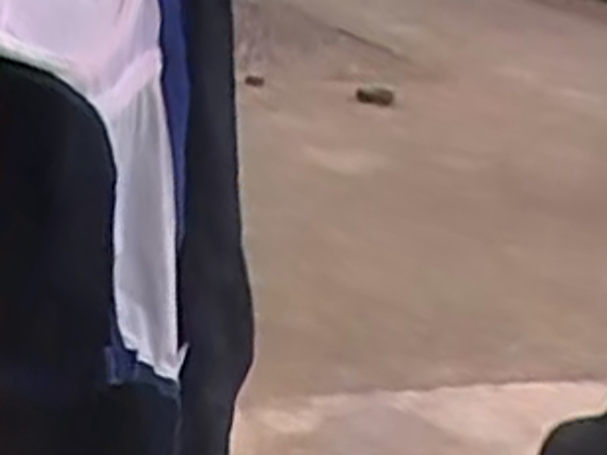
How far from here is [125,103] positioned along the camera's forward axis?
736 millimetres

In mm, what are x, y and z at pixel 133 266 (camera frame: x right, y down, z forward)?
(-99, 23, 772)

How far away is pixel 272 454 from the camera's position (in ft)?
9.04

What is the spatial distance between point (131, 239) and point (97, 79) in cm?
10.2

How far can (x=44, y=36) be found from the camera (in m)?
0.70

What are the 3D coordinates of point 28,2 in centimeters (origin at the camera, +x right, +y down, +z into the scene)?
(-14.4, -11.8, 70.0)

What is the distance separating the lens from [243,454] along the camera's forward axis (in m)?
2.69

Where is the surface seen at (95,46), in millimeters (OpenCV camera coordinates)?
(-111, -97, 712)

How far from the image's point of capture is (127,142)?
745 mm

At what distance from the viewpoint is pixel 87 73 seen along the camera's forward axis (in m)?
0.71

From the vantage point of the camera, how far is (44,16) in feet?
2.31

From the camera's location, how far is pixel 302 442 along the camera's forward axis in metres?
2.88

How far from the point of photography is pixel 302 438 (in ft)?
9.54
